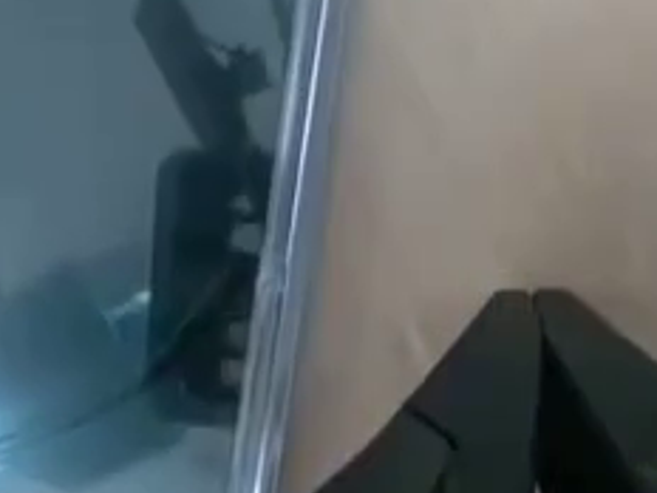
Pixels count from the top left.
Of the two, the spot at (655, 287) and the spot at (443, 451), which is closest to the camera?
A. the spot at (655, 287) B. the spot at (443, 451)
B.
Please report the distance between the lens and the spot at (375, 182).
A. 17.6 centimetres B. 10.4 centimetres
B.
Tell me how far into the scene the spot at (49, 335) sits, measured from the camera.
A. 16.4 centimetres B. 8.0 centimetres C. 11.4 centimetres
C.
how far between the spot at (655, 287) and the spot at (140, 383)
A. 6.1 centimetres B. 4.2 centimetres
A.
I want to know how far the spot at (49, 335) is from the spot at (443, 451).
A. 9.0 centimetres B. 6.4 centimetres C. 12.7 centimetres
B.
From this vantage point, how far off is the spot at (140, 383)?
A. 21.7 centimetres B. 11.3 centimetres
B.
